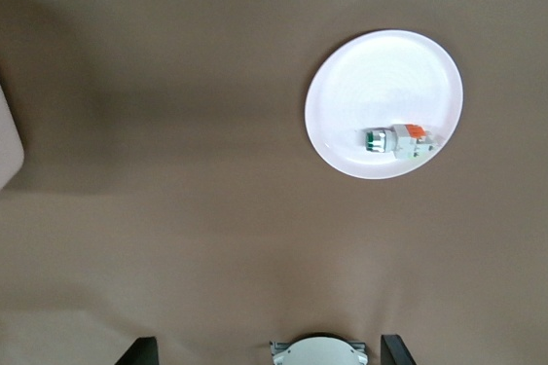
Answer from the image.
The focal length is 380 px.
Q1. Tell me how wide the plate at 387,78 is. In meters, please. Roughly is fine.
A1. 0.19 m.

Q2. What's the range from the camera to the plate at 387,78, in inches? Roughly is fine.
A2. 17 in.

